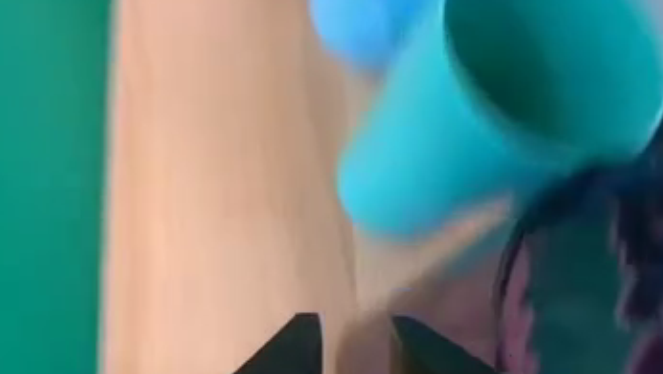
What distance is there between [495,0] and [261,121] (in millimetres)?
111

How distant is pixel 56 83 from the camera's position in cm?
30.8

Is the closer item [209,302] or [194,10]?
[209,302]

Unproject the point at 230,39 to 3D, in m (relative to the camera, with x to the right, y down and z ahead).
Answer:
(-0.047, -0.068, 0.291)

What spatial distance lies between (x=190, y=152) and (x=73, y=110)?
0.264 feet

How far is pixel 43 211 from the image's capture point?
28.8 cm

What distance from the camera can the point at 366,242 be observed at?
0.925ft

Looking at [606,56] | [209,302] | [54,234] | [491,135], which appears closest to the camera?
[491,135]

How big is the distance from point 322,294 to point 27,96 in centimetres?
17.6

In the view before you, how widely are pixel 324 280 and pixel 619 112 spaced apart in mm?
132

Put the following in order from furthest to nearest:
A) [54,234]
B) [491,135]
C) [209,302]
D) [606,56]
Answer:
[54,234], [209,302], [606,56], [491,135]

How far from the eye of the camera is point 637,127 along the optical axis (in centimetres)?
20.0

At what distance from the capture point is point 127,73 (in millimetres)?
272

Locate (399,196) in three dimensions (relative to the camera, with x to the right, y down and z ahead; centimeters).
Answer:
(2.6, 0.4, 24.7)

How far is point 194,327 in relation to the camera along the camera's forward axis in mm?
249

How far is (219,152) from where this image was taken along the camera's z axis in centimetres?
27.4

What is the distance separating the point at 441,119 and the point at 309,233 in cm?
10.1

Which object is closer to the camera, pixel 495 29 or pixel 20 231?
pixel 495 29

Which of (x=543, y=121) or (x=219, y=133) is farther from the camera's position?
(x=219, y=133)

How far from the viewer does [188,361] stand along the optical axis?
24.5 centimetres

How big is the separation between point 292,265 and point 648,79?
0.495 feet

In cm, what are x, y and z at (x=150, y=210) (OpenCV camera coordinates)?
(-7.6, 1.0, 25.7)

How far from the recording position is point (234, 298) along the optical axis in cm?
25.7
